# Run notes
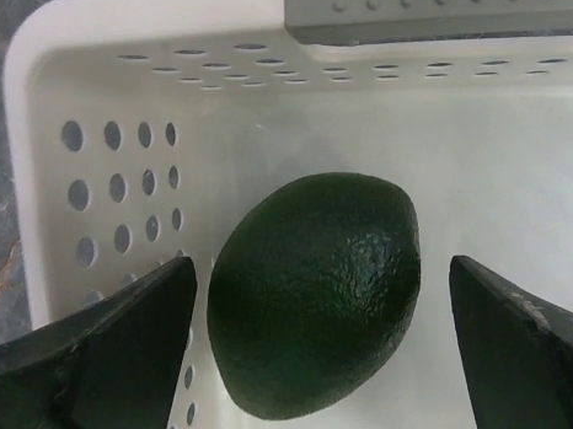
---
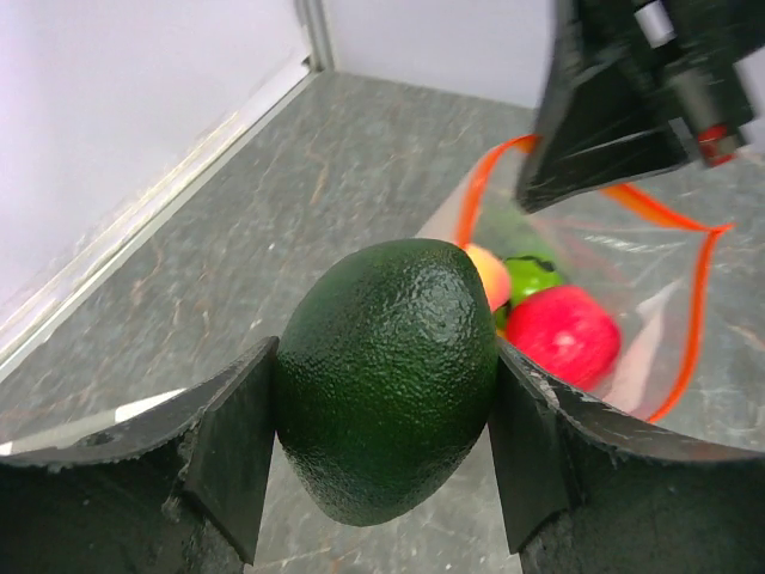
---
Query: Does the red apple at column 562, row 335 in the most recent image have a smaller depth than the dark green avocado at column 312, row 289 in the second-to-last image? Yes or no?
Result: No
